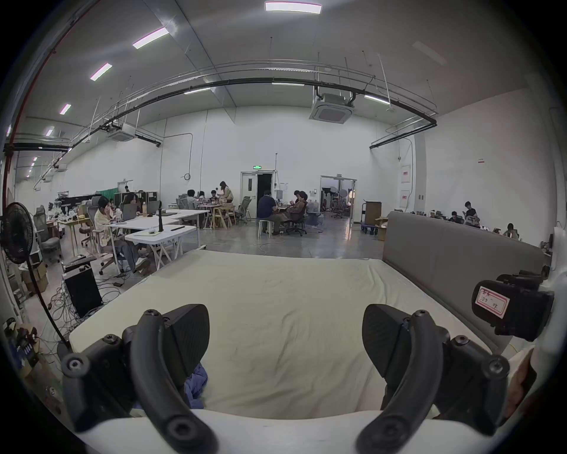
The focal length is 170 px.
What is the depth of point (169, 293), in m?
0.808
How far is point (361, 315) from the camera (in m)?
0.735
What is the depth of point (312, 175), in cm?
700.9
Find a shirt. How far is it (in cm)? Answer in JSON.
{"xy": [266, 202], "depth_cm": 412.1}
